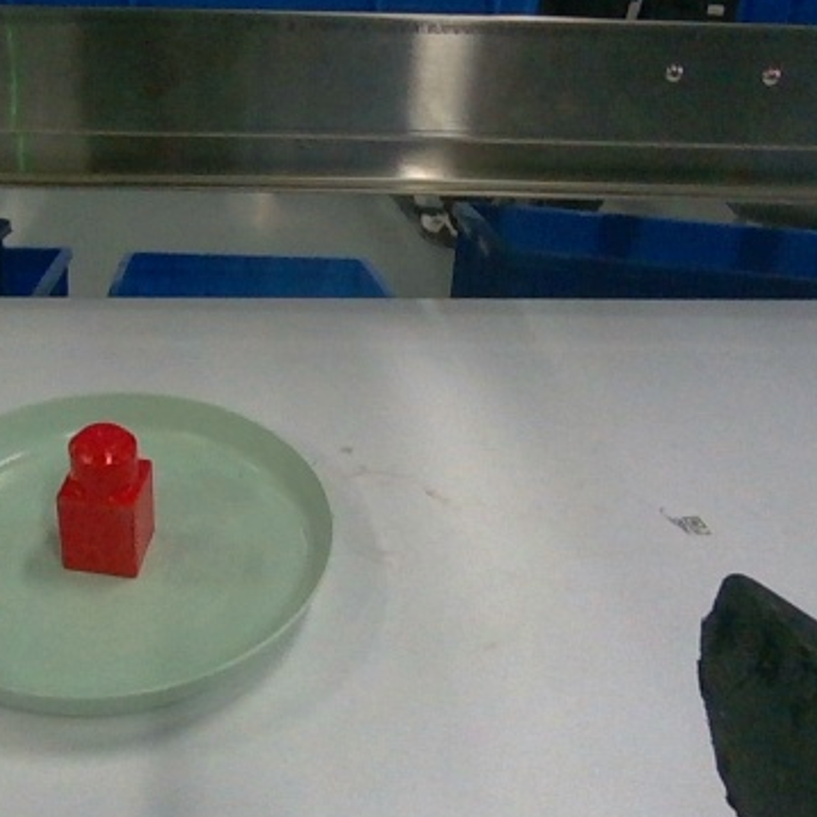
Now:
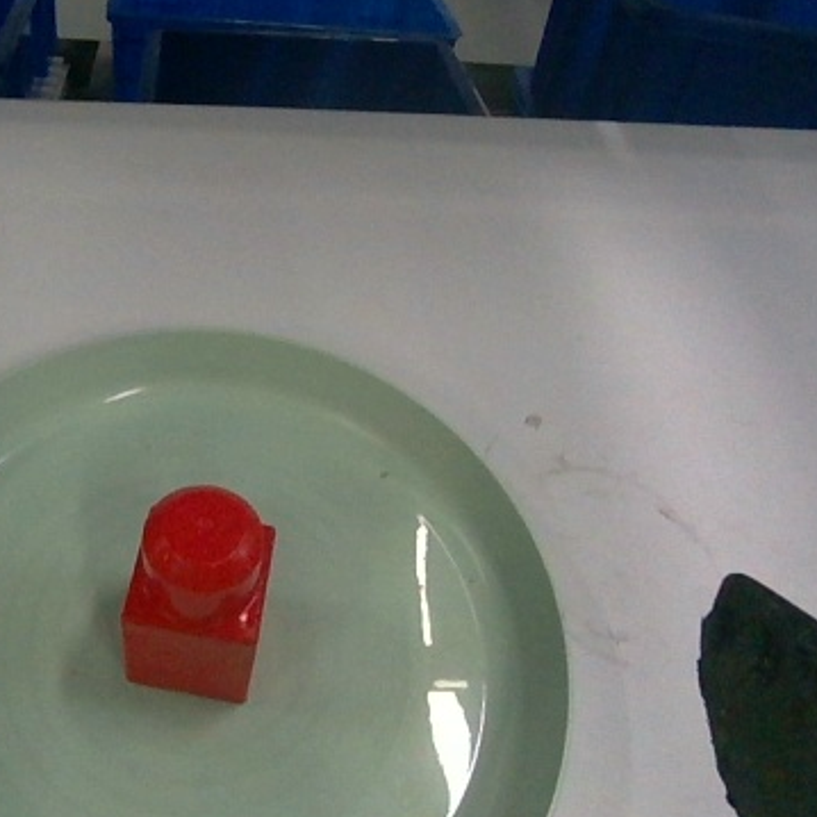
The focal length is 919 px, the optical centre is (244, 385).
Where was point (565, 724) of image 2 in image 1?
[329, 568]
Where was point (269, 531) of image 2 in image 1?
[147, 459]
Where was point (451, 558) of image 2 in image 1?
[279, 512]
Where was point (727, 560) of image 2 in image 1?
[469, 517]
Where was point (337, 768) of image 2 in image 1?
[192, 608]
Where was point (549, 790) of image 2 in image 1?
[314, 598]
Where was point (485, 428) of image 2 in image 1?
[314, 453]
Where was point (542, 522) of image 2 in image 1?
[345, 497]
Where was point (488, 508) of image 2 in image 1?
[300, 479]
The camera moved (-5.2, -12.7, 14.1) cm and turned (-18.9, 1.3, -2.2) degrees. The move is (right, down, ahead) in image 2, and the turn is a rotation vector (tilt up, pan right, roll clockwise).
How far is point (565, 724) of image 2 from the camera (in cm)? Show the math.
In image 1: (329, 568)
Lens distortion: small
Corrected for the turn = (329, 568) rotated by (18.9, -1.3, 2.2) degrees = (306, 264)
Shift in y = 264 - 724 = -460 px
Pixels from centre = 264 - 385 = -121 px
Depth = (focal length * move down - pixels from centre * move ahead) / shift = (919 * (-12.7) - (-121) * 14.1) / (-460) = (-11671.3 - (-1706.1)) / (-460) = -9965.2 / (-460) = 21.7 cm
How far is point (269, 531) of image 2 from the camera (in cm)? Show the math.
In image 1: (147, 459)
Lens distortion: small
Corrected for the turn = (147, 459) rotated by (18.9, -1.3, 2.2) degrees = (126, 146)
Shift in y = 146 - 531 = -385 px
Pixels from centre = 146 - 385 = -239 px
Depth = (focal length * move down - pixels from centre * move ahead) / shift = (919 * (-12.7) - (-239) * 14.1) / (-385) = (-11671.3 - (-3369.9)) / (-385) = -8301.4 / (-385) = 21.6 cm
